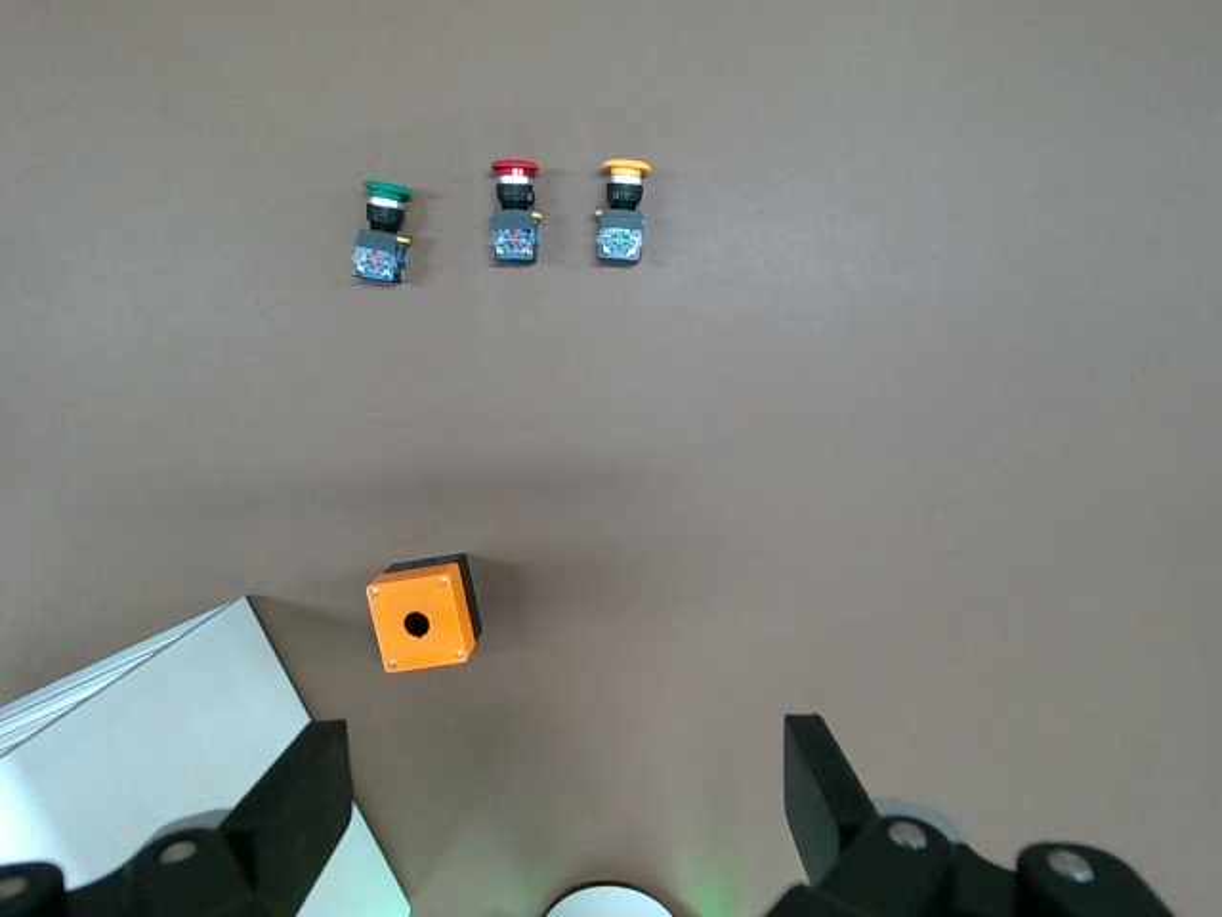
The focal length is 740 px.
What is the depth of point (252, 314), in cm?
63.9
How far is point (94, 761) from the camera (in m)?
0.450
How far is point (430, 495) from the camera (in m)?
0.659
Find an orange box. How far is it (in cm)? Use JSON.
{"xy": [422, 602], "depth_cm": 61.0}
